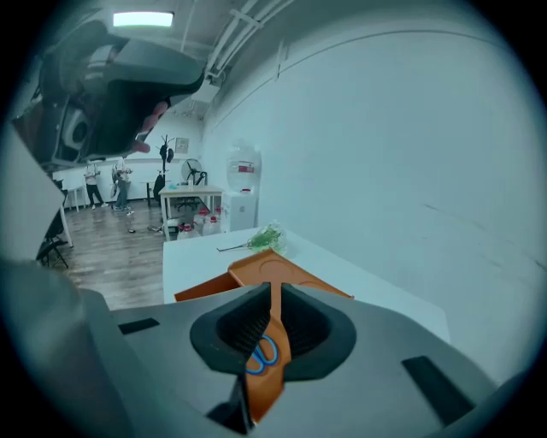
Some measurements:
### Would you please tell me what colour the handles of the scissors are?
They are blue.

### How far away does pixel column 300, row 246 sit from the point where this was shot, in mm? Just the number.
580

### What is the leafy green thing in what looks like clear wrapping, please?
It looks like a bunch of leafy greenery in clear plastic wrapping.

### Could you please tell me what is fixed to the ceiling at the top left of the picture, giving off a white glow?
It is a rectangular ceiling light.

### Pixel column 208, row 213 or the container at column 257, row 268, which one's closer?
container at column 257, row 268

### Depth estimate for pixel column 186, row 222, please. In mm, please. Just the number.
2432

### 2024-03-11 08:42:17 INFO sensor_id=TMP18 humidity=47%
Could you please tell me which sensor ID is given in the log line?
The sensor ID given in the log line is TMP18.

